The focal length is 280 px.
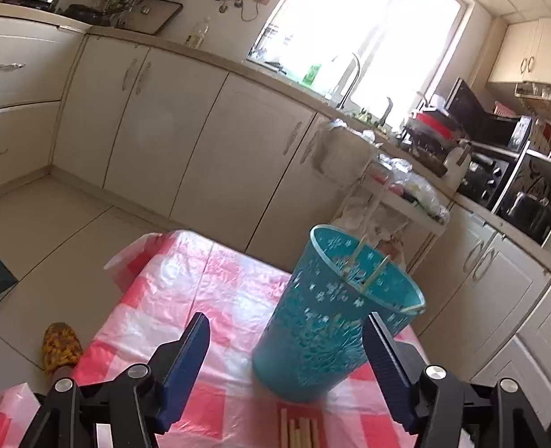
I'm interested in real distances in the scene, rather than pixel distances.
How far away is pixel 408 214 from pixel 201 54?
0.963m

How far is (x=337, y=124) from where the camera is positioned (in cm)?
90.3

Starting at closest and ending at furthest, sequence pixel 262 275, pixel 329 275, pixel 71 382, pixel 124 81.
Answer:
pixel 71 382 → pixel 329 275 → pixel 262 275 → pixel 124 81

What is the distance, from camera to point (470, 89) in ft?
3.778

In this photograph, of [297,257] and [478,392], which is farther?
[297,257]

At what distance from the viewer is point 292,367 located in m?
0.230

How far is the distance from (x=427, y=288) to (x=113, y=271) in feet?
3.774

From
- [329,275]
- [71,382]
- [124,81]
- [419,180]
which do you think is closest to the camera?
[71,382]

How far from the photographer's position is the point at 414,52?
4.573 feet

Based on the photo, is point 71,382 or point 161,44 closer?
point 71,382

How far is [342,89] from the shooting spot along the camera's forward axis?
147.1cm

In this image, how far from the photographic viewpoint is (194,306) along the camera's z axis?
30.8 centimetres

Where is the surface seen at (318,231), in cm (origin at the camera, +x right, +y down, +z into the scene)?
(4.2, 0.7, 26.7)

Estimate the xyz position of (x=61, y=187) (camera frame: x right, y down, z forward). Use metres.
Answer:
(-1.041, -0.201, 1.030)

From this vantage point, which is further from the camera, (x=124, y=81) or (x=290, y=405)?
(x=124, y=81)

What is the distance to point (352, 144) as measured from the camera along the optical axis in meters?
0.890

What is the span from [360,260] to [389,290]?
0.048 meters

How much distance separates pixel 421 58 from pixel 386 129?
66.0 centimetres

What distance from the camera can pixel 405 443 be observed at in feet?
0.752

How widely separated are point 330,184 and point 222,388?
95.5 centimetres

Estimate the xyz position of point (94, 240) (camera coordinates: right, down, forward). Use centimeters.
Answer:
(-70.1, 4.8, 89.4)

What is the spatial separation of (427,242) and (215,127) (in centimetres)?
97.7

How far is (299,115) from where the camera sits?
0.993 metres
